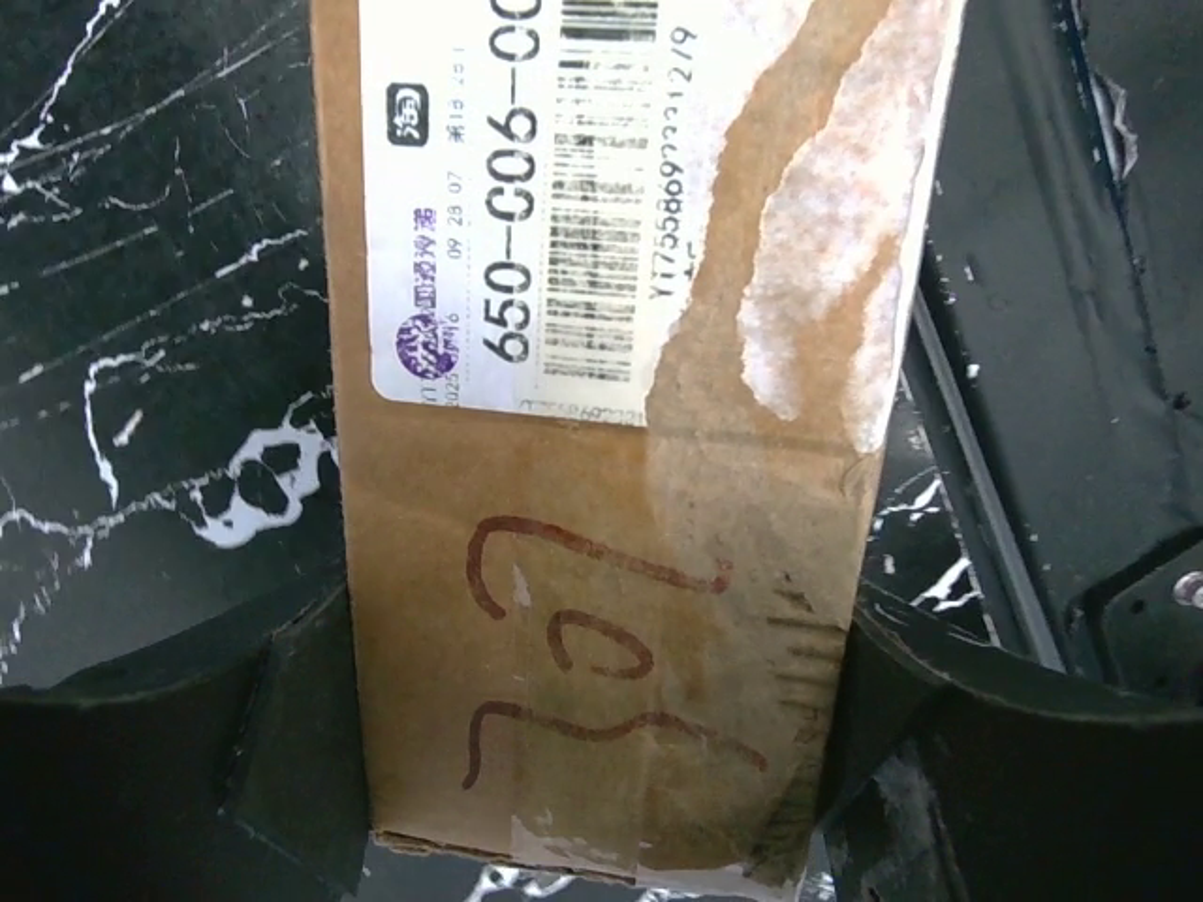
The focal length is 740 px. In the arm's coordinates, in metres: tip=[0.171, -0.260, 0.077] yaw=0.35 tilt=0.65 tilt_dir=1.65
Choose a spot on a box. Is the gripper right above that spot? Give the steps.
Box: pixel (602, 376)
Where the gripper would land: (594, 552)
Offset right in the picture ~ -0.009 m
Offset up in the picture ~ 0.043 m
Picture right, in the arm's axes = (cos(yaw), sin(yaw)) = (cos(0.35), sin(0.35)) = (0.939, 0.343)
Picture up, in the arm's axes = (-sin(yaw), cos(yaw)) = (-0.343, 0.939)
Move = offset right * picture right + offset up * picture up = -0.009 * (0.939, 0.343) + 0.043 * (-0.343, 0.939) = (-0.023, 0.037) m
Target = tip + move = (0.171, -0.260) + (-0.023, 0.037) = (0.148, -0.223) m
Distance to move = sqrt((-0.023)**2 + 0.037**2) = 0.044 m
Lined up (within 0.02 m)? 0.044 >= 0.02, so no
